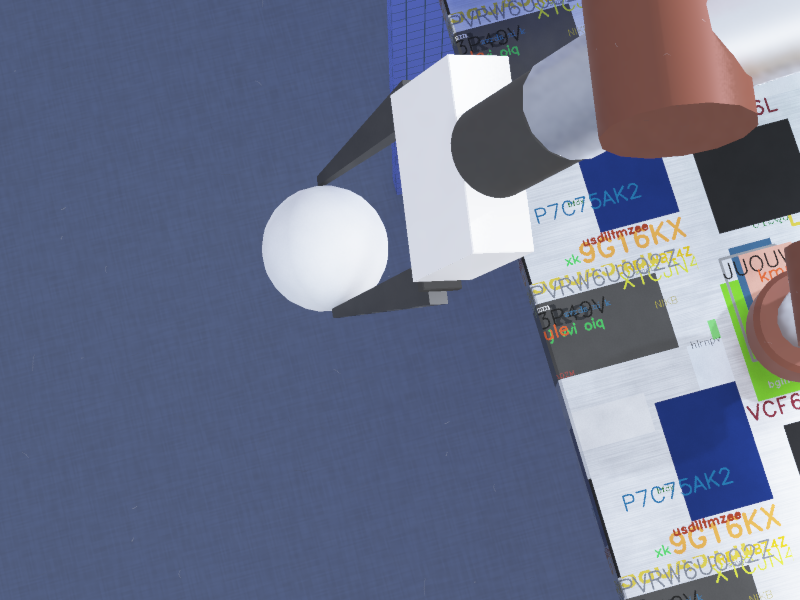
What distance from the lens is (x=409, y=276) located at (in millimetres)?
835

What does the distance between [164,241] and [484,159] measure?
1.43 metres

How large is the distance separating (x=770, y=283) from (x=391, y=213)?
958mm

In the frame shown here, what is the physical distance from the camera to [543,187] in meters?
1.27

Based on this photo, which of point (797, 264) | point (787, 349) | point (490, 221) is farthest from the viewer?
point (787, 349)

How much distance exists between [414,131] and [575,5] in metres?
0.54

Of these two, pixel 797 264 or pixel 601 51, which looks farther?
pixel 797 264

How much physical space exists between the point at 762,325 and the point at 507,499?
34.42 inches

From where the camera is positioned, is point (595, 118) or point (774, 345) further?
point (774, 345)

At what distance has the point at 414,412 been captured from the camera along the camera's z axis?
2.08 meters

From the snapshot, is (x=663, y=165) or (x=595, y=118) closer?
(x=595, y=118)

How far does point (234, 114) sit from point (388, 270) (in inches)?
10.82

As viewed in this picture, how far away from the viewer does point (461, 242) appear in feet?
2.50

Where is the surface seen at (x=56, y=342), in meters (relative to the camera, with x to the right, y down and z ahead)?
(-0.409, 0.051, 2.098)

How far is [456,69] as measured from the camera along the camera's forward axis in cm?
76.7

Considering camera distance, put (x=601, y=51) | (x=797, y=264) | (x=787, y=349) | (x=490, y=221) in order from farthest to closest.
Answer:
1. (x=787, y=349)
2. (x=797, y=264)
3. (x=490, y=221)
4. (x=601, y=51)

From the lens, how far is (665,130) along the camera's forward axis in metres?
0.63

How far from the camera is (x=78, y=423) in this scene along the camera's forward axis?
6.805 feet

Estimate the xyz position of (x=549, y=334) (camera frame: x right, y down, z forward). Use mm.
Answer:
(106, 24, 1246)

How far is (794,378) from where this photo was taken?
122.3 cm

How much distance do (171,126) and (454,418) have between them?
1.643 feet

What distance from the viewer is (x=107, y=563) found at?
2034 mm

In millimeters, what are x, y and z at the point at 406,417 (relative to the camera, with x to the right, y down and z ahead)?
(8, 138, 2073)
